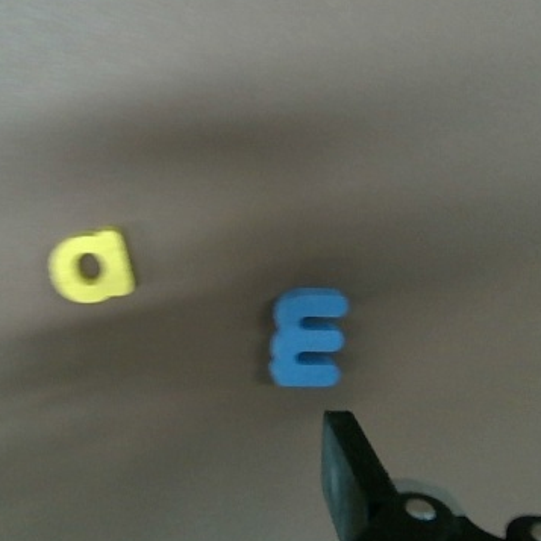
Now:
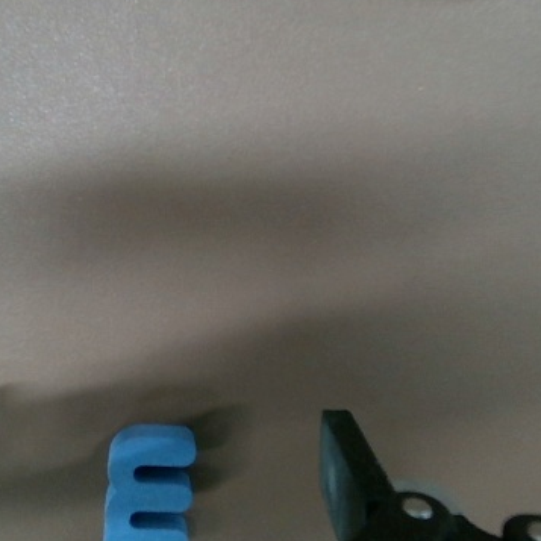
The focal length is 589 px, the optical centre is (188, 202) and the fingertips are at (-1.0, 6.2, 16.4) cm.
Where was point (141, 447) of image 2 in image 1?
[304, 303]
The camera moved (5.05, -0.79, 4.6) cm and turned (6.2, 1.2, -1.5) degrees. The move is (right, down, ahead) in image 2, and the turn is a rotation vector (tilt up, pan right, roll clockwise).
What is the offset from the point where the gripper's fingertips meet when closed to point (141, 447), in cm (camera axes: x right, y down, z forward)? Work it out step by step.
Match in image 1: (304, 303)
Lens distortion: small
Without the rotation = (304, 303) rotated by (-6.2, -1.2, 1.5) degrees = (290, 373)
Parallax in x = 290 - 141 = 149 px
Pixels from centre = 290 - 188 = 102 px
Depth = (focal length · move right - pixels from centre · move ahead) / parallax = (589 · 5.05 - 102 · 4.6) / 149 = (2974.45 - 469.2) / 149 = 2505.25 / 149 = 16.8 cm
Right of the camera = (x - centre x) · depth / focal length = (141 - 188) · 16.8 / 589 = -1.3 cm
Down from the camera = (y - centre y) · depth / focal length = (447 - 202) · 16.8 / 589 = 7.0 cm
From the fingertips = (right, down, depth) - fingertips = (-1.3, 7.0, 16.8) - (-1.0, 6.2, 16.4) = (-0.3, 0.8, 0.4) cm
Would closing now pinch that exact spot? yes
